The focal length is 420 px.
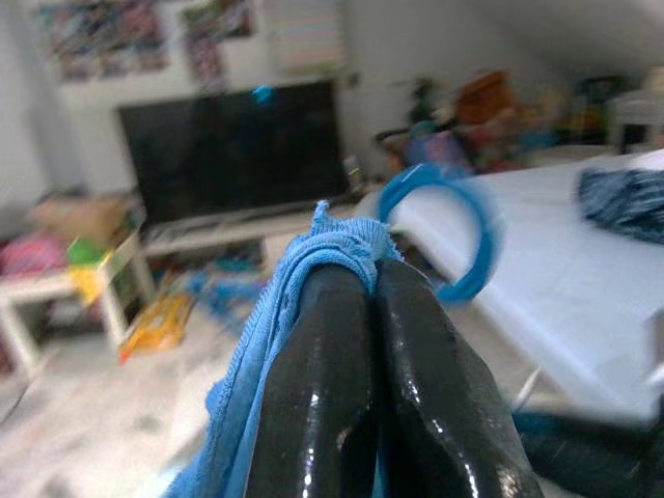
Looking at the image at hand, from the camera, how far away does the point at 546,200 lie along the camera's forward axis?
841 millimetres

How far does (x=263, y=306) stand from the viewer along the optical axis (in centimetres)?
9.7

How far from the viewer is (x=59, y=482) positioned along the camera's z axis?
1.081 metres

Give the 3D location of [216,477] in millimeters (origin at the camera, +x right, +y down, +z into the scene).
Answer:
(-25, 47, 87)

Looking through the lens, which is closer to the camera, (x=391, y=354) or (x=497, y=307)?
(x=391, y=354)

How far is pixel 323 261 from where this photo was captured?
0.088 metres

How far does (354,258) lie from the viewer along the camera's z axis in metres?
0.089

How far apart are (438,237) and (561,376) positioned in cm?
34.2

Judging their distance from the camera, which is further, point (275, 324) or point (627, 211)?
point (627, 211)

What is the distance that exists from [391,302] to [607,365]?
0.414 meters

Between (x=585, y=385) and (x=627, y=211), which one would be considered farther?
(x=627, y=211)

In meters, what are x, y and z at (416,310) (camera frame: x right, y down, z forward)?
(0.013, 0.010, 0.071)

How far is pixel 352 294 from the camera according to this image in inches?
2.93

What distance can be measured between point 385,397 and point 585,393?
1.346 feet

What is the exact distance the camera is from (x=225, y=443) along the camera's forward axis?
3.45 inches

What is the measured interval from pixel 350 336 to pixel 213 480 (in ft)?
0.164

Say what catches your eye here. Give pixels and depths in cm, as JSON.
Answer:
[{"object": "blue cloth", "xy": [342, 249], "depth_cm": 9.1}]

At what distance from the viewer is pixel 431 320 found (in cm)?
6.8
